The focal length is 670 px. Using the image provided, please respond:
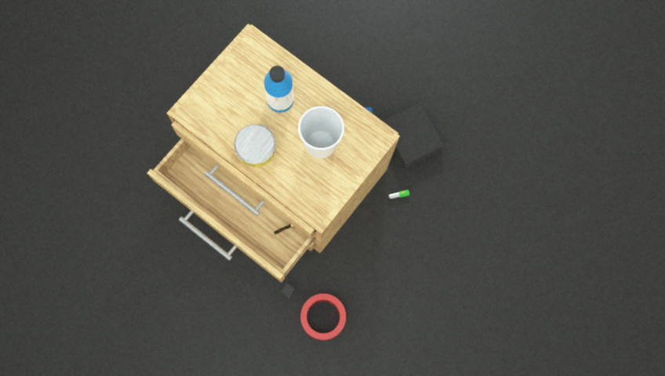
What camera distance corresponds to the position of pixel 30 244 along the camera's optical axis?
1593 millimetres

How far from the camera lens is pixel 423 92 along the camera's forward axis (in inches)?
67.68

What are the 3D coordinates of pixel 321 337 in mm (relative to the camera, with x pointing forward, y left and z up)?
(1512, 26, -337)

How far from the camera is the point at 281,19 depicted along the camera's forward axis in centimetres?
175.8

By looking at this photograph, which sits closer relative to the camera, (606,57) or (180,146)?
(180,146)

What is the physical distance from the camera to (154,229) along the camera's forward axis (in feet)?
5.28

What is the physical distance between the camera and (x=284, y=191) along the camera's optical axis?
4.501 feet

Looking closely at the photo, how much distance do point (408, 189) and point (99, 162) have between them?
2.493 ft

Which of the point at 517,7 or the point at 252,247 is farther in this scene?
the point at 517,7

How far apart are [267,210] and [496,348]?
2.041 ft

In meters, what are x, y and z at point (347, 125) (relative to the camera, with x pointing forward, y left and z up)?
(1.411, -0.032, 0.131)

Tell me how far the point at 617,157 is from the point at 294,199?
865 millimetres

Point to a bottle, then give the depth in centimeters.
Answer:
(278, 89), 131.0 centimeters

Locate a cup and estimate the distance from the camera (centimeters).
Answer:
(321, 131), 140.2 centimeters

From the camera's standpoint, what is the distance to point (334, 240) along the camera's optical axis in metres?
1.62

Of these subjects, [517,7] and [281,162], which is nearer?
[281,162]

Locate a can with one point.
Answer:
[255, 145]

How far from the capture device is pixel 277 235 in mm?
1516

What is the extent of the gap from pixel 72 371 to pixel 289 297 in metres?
0.52

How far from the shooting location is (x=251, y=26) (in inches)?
57.53
